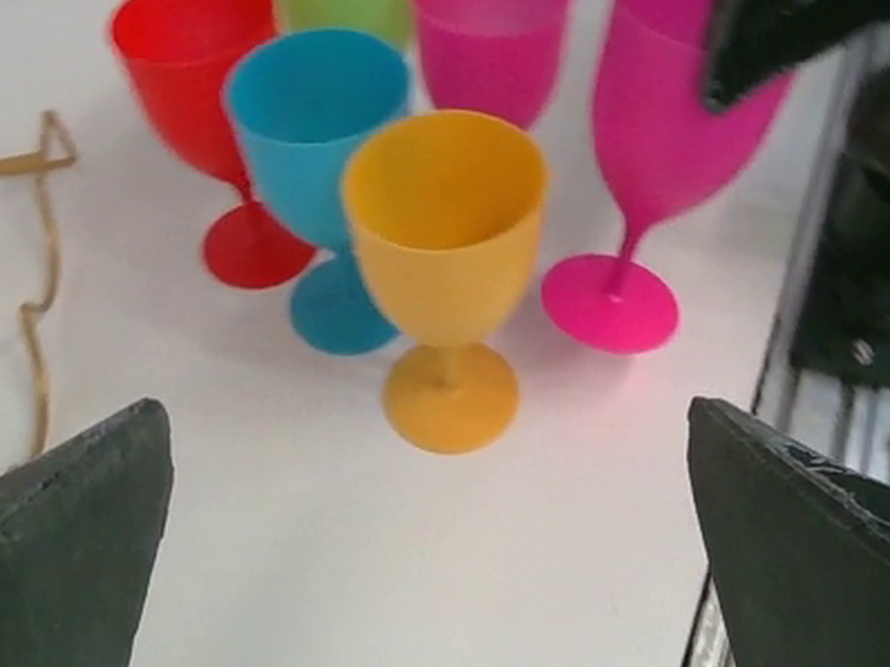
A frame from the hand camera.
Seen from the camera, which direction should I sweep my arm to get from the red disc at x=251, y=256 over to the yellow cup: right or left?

right

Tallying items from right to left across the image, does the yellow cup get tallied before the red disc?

yes

